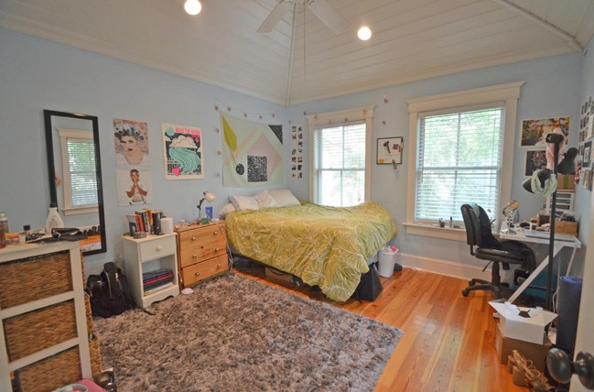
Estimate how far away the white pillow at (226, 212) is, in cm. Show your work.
Edges: (218, 216), (234, 205)
True span: about 26.5 cm
Apparent span = sqrt((234 - 218)^2 + (216 - 205)^2) = 19 px
Focal length: about 260 px
Depth = focal length * true span / apparent span = 260 * 26.5 / 19 = 362.6 cm
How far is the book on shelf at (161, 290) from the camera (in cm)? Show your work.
Edges: (142, 294), (176, 287)
True span: about 34.4 cm
Apparent span = sqrt((176 - 142)^2 + (294 - 287)^2) = 35 px
Depth = focal length * true span / apparent span = 260 * 34.4 / 35 = 255.5 cm
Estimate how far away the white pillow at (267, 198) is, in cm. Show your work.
Edges: (264, 190), (275, 207)
True span: about 30.7 cm
Apparent span = sqrt((275 - 264)^2 + (207 - 190)^2) = 20 px
Depth = focal length * true span / apparent span = 260 * 30.7 / 20 = 399.1 cm
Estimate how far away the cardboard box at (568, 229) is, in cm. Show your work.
Edges: (555, 227), (578, 229)
True span: about 19.7 cm
Apparent span = sqrt((578 - 555)^2 + (229 - 227)^2) = 23 px
Depth = focal length * true span / apparent span = 260 * 19.7 / 23 = 222.7 cm
